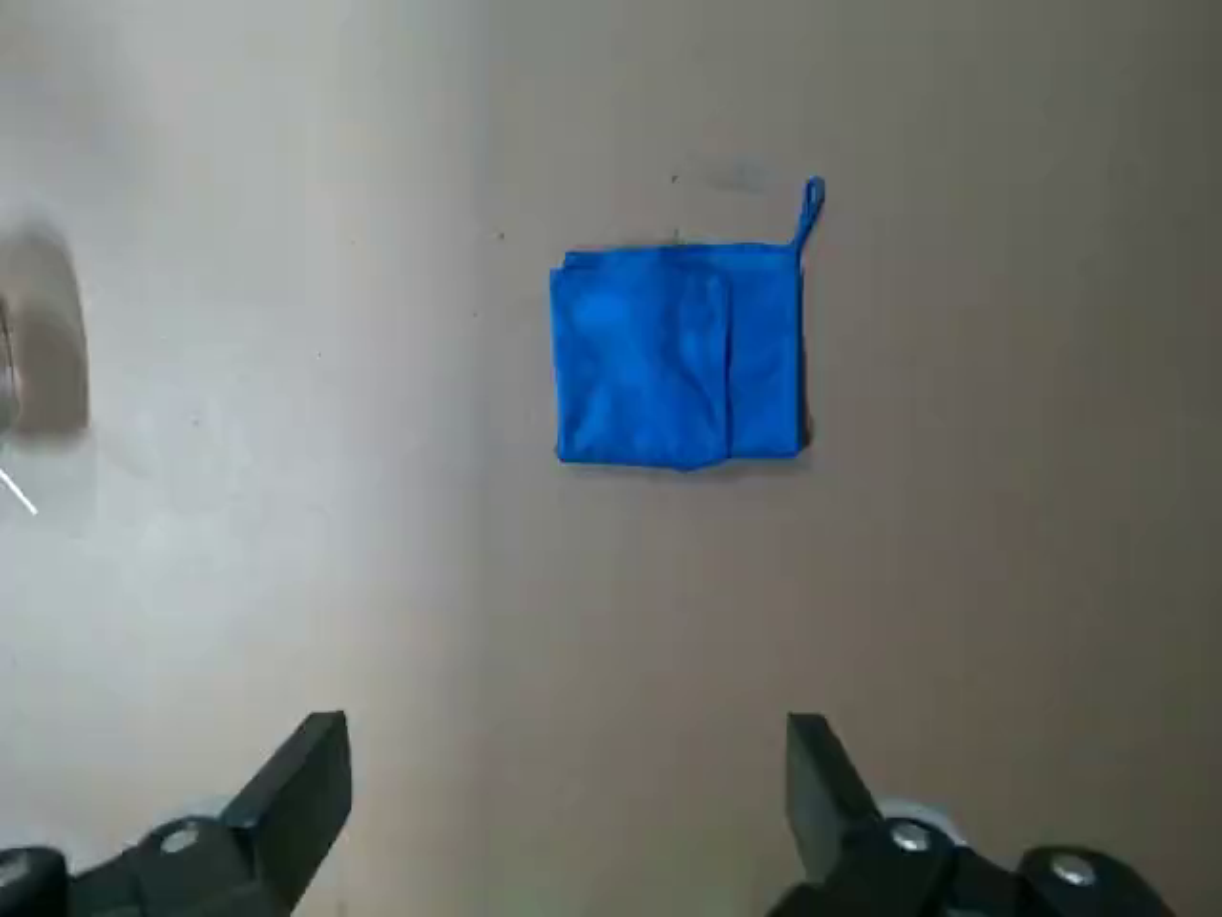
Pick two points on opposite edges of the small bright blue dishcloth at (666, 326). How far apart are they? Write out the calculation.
True span ≈ 16.9 cm
Opposite edges: (552, 331), (800, 322)
Span in the image = √((800 - 552)² + (331 - 322)²) = 248 px
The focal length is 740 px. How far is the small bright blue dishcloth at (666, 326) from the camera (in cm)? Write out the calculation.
Depth = focal length × true span / span in the image = 740 × 16.9 / 248 = 50.4 cm
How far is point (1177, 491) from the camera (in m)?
0.517
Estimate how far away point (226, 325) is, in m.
0.525
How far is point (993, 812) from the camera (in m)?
0.571
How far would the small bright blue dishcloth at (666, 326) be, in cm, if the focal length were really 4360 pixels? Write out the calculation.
Depth = focal length × true span / span in the image = 4360 × 16.9 / 248 = 297.1 cm
